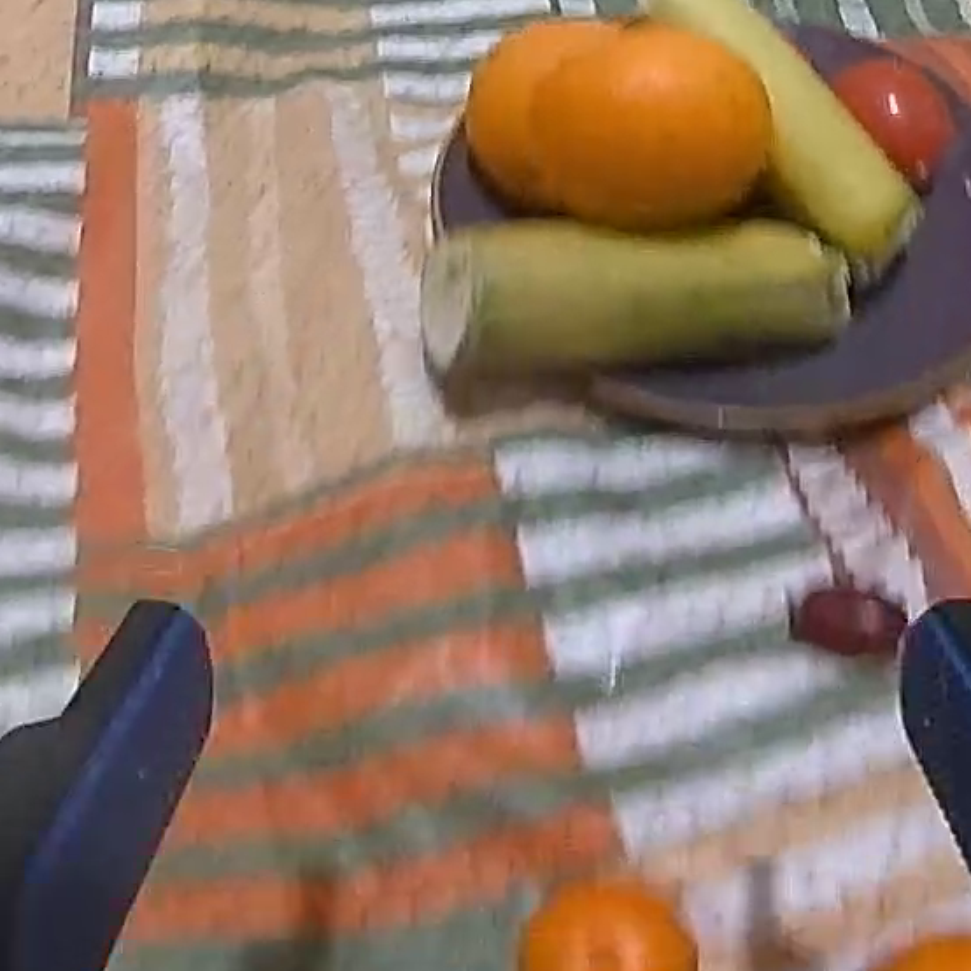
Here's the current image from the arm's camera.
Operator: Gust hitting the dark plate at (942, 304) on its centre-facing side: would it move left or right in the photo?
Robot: right
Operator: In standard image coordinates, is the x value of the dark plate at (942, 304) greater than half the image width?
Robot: yes
